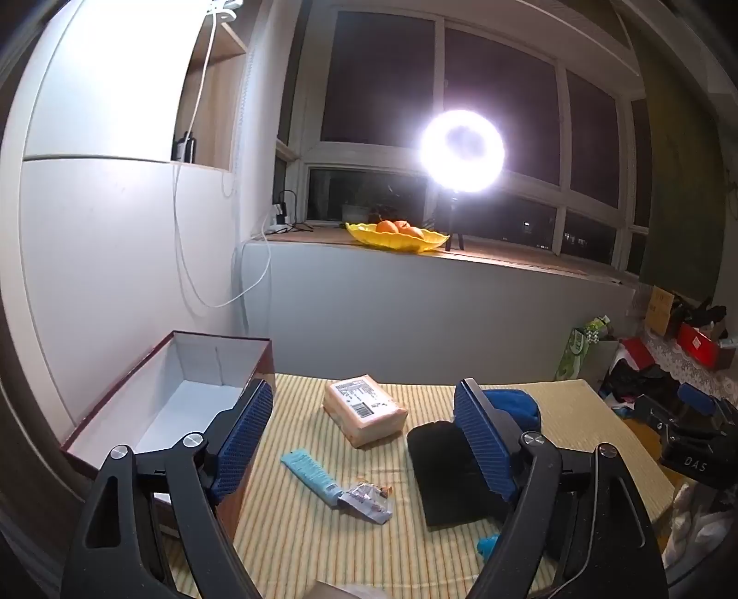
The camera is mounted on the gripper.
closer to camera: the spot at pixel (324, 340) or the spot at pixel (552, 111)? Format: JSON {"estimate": "spot at pixel (324, 340)"}
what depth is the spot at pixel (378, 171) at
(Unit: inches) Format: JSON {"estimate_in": 53.8}
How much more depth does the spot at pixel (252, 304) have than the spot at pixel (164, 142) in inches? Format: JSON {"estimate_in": 18.2}
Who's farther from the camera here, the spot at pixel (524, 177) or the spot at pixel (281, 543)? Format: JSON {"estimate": "spot at pixel (524, 177)"}
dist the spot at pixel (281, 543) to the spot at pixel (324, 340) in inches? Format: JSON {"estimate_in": 25.4}
